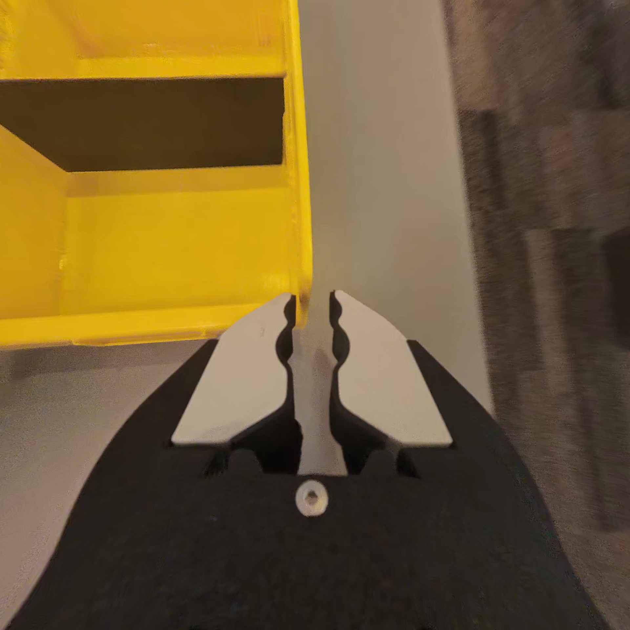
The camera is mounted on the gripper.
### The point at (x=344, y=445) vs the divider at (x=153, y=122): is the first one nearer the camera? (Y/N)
Y

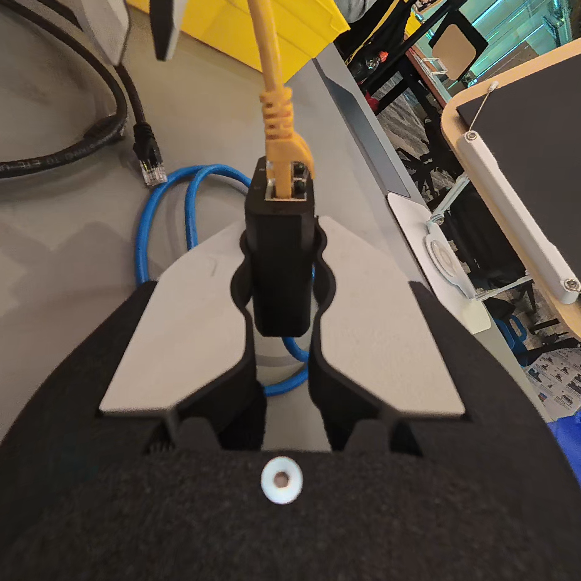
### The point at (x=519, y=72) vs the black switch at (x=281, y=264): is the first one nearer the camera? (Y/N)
N

